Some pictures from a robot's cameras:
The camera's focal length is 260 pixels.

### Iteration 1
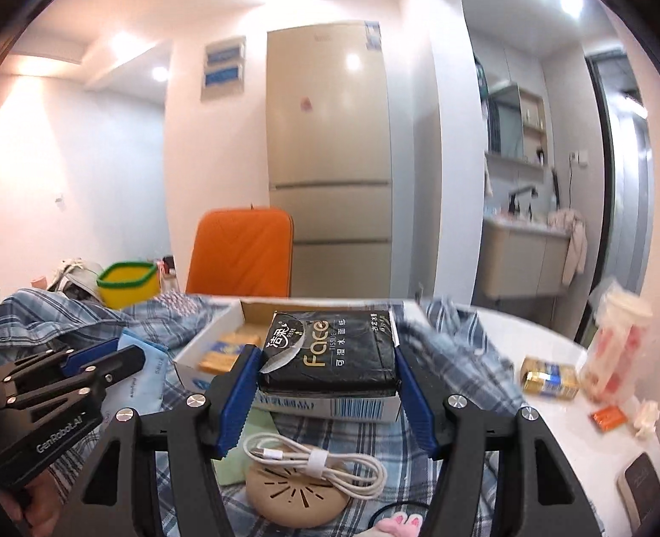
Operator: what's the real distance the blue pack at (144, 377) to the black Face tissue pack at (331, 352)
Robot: 14.4 cm.
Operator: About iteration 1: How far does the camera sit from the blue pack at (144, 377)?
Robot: 14.2 cm.
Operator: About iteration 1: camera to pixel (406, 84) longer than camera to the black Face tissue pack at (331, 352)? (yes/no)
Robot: Yes.

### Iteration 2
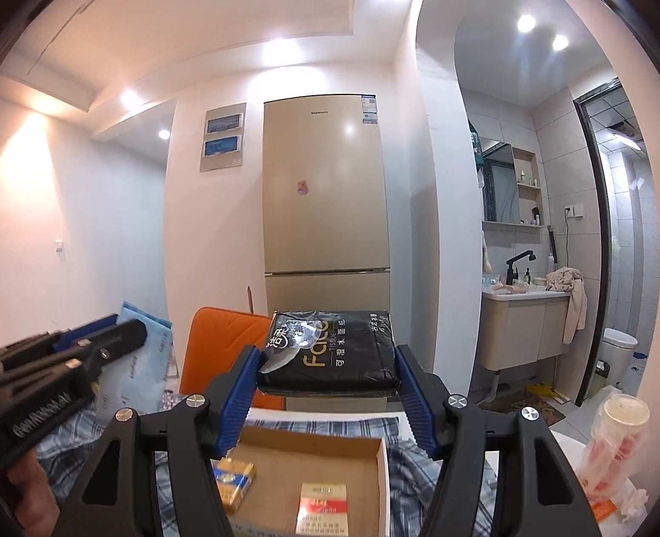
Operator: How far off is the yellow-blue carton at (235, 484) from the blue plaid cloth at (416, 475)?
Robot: 23.3 cm.
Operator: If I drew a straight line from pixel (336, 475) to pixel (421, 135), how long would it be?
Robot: 147.0 cm.
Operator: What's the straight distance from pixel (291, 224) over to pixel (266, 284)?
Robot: 27.3 cm.
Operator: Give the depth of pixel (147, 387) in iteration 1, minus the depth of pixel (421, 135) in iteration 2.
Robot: -109.0 cm.
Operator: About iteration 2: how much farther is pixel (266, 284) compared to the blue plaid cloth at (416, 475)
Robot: 84.7 cm.
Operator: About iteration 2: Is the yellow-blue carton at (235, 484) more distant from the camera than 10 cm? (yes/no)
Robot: Yes.
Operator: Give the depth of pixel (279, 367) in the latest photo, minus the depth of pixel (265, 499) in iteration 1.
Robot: -2.2 cm.
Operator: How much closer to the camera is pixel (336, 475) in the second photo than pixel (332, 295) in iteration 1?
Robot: 91.2 cm.
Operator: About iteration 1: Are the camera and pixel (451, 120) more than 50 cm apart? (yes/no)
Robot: Yes.
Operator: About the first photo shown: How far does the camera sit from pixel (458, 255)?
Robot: 119.7 cm.
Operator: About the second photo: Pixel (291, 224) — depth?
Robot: 107.1 cm.
